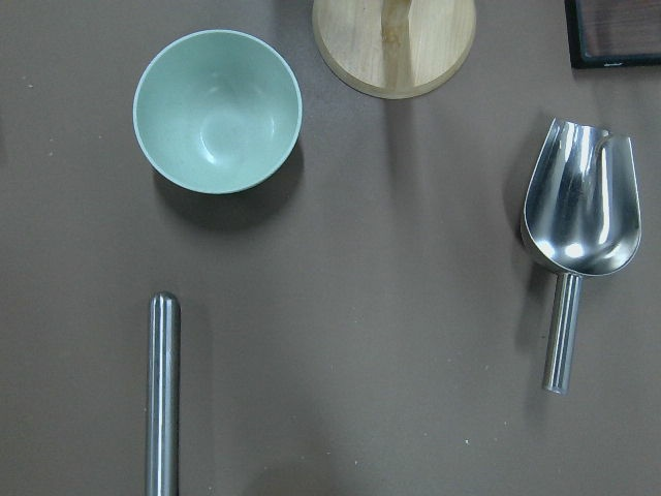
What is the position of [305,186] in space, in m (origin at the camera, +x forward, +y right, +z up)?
(0.432, -0.024, 0.054)

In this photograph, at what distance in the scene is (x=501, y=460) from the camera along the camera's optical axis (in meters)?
0.412

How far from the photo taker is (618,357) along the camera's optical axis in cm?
42.0

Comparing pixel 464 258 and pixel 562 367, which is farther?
pixel 464 258

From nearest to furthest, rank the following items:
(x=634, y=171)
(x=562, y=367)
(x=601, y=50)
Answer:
(x=562, y=367)
(x=634, y=171)
(x=601, y=50)

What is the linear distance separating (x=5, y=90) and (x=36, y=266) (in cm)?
16.7

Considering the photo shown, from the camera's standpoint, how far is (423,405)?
41.6 cm

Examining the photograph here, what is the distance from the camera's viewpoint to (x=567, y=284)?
380mm

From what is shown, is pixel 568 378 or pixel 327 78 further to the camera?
pixel 327 78

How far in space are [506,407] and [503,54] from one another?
1.051 feet

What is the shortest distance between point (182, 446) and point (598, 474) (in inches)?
14.18

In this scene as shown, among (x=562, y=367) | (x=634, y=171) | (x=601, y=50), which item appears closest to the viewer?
(x=562, y=367)

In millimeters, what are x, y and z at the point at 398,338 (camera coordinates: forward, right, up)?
(421, 58, -81)

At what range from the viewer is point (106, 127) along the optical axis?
436 millimetres

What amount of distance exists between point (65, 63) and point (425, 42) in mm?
331

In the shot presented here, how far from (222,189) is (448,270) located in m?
0.207

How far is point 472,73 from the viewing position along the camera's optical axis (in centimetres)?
44.2

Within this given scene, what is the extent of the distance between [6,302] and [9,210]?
0.270 feet

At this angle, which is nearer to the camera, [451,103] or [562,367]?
[562,367]

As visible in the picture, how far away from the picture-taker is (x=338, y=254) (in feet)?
1.401

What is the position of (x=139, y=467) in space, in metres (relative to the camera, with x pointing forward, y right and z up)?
(0.410, -0.165, -0.190)

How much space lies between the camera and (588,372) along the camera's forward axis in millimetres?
418

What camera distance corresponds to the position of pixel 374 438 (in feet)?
1.355
